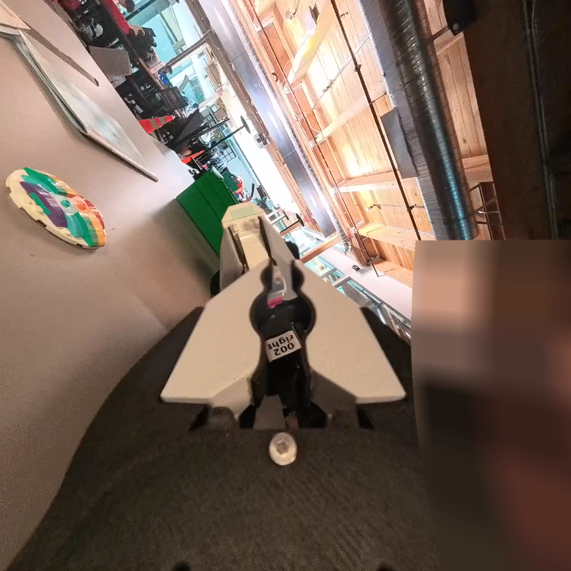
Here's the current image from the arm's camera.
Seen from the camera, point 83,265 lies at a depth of 169 mm.
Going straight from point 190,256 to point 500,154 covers 2740 mm.
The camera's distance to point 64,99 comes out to 275 mm.
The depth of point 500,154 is 2000 mm.
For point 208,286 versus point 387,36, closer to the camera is point 208,286.
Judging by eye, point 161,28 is 4763 mm from the camera.
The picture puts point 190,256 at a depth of 380 mm.
